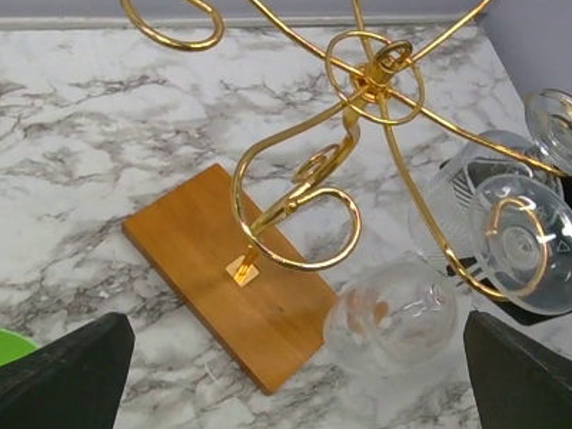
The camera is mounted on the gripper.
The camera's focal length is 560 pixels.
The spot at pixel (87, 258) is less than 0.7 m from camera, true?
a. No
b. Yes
b
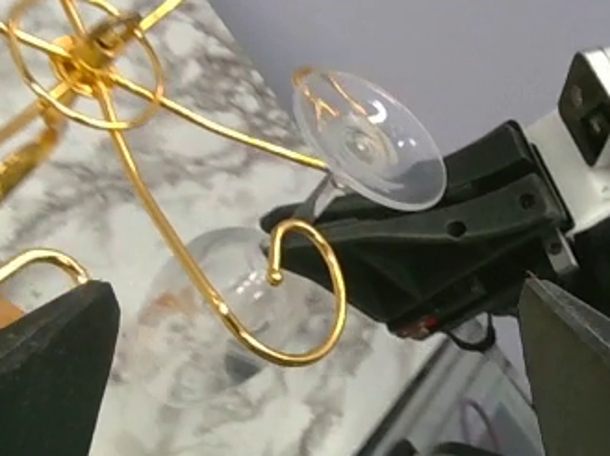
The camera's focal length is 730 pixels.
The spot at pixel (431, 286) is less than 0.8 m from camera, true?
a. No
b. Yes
b
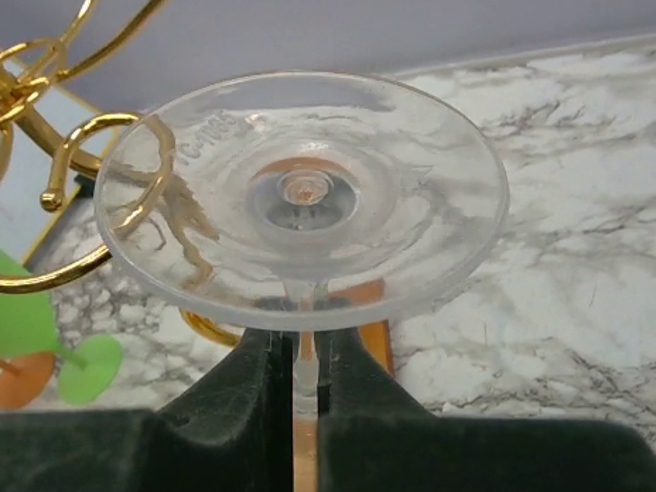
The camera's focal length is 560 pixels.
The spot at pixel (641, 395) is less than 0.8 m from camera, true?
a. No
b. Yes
b
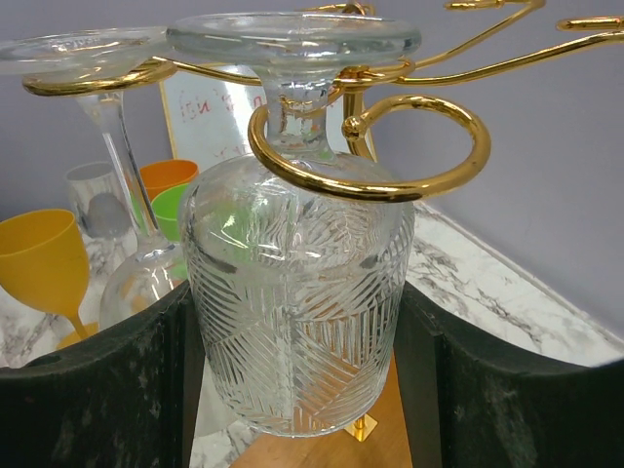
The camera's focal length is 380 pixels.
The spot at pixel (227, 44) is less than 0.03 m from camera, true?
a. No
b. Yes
a
